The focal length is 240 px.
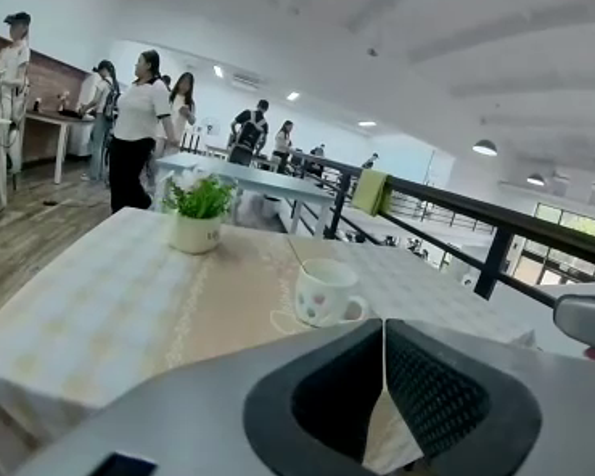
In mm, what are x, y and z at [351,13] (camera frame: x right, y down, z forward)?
(443, -2586, 2084)

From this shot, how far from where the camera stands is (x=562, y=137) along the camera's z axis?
1975 millimetres

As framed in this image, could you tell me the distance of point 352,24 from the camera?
7.488 ft

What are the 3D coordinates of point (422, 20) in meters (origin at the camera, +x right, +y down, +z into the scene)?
(1.159, -2.322, 1.718)

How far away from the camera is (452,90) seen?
2667 mm

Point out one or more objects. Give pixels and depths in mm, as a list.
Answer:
- cup (328,293): 272 mm

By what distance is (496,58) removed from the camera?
164.9cm

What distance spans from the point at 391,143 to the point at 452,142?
1026mm

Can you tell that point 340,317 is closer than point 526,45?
Yes

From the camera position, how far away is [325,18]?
2343mm

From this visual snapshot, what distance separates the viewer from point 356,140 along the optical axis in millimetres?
3826

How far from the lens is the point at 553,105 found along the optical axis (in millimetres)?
1624

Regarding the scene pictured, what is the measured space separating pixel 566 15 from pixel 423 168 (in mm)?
2816

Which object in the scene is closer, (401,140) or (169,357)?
(169,357)

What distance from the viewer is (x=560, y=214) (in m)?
2.39

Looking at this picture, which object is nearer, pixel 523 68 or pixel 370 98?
pixel 523 68

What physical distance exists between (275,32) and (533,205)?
474.1 cm

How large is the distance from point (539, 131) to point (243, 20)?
14.449 feet
